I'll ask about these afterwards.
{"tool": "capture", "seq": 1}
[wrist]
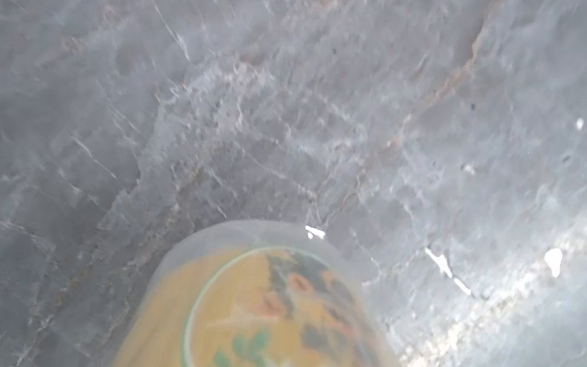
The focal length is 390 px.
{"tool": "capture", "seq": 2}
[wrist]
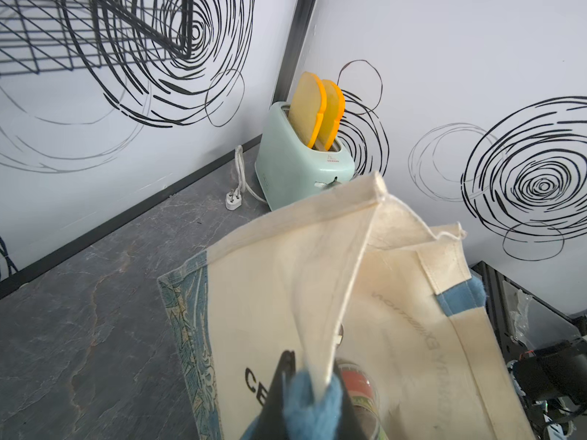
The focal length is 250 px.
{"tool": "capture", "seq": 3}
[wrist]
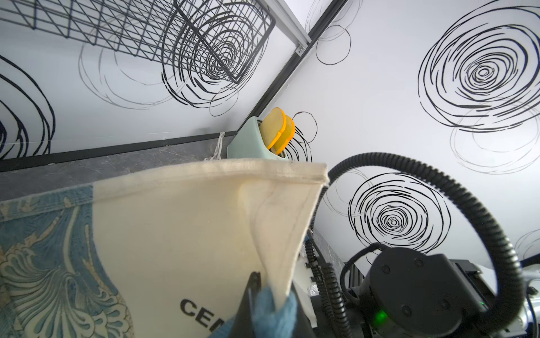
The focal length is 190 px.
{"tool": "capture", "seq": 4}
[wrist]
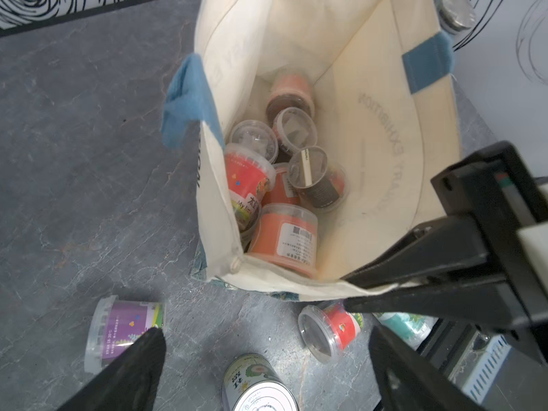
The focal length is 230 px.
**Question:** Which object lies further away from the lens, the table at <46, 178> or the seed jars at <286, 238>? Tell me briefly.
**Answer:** It would be the table.

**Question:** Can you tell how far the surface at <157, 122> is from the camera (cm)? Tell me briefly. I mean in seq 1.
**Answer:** Around 17.3 centimetres.

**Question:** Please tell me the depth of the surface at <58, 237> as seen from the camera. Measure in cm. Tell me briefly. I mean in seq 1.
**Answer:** It's roughly 16.6 centimetres from the lens.

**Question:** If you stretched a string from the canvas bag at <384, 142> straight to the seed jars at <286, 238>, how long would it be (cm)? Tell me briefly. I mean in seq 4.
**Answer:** It comes to 14.7 centimetres.

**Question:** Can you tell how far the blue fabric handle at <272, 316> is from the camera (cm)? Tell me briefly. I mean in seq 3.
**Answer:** Somewhere near 6.5 centimetres.

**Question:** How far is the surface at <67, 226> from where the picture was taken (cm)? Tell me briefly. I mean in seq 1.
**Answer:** It's 16.7 centimetres away.

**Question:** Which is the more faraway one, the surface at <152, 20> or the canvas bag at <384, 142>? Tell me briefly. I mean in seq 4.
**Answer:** That's the surface at <152, 20>.

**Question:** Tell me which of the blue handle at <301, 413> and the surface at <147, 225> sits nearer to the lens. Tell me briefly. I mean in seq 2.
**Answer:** The blue handle at <301, 413> is nearer the lens.

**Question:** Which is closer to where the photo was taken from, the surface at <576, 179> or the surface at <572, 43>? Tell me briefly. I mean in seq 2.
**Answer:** The nearer one is the surface at <572, 43>.

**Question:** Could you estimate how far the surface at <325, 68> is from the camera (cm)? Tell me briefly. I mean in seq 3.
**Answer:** Depth: 69.3 centimetres.

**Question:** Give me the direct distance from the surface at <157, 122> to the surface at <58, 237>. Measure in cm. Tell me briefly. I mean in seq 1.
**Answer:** About 6.7 centimetres, straight-line.

